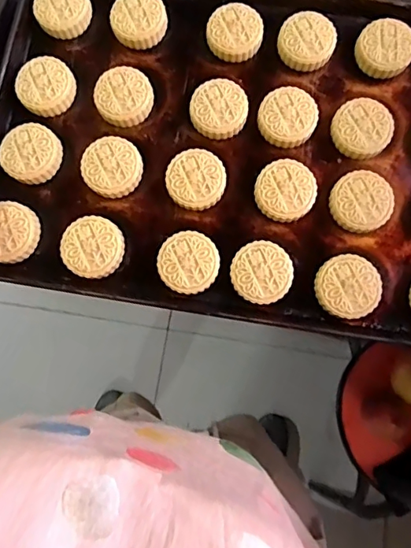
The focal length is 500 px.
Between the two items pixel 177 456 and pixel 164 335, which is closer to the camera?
pixel 177 456

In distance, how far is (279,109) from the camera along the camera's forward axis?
546mm

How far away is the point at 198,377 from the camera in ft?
4.505

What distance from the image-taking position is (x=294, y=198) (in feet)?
1.766

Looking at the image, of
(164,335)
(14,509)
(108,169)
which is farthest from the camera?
(164,335)

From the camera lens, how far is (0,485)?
0.905 ft

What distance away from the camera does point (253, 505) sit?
327 mm

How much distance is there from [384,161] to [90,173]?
34.2 centimetres

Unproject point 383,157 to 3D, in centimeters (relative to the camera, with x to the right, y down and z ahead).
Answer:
(21.0, -13.8, 57.1)

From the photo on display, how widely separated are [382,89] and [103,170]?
346 millimetres

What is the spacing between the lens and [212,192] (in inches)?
21.41

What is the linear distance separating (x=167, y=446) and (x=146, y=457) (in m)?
0.050

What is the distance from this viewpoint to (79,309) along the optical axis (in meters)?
1.373

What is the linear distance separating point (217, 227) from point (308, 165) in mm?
128

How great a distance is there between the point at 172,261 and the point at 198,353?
2.821 feet

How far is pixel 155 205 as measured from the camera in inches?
22.51

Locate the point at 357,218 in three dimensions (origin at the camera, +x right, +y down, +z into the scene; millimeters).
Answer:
(166, -62, 540)

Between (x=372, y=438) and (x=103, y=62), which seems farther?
(x=372, y=438)

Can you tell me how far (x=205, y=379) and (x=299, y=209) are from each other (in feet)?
2.988

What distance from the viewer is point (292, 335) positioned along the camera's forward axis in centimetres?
136.8

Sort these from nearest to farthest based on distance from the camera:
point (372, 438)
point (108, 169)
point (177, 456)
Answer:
1. point (177, 456)
2. point (108, 169)
3. point (372, 438)

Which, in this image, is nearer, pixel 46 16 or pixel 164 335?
pixel 46 16

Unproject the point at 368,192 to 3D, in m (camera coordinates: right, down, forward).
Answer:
(0.179, -0.090, 0.536)
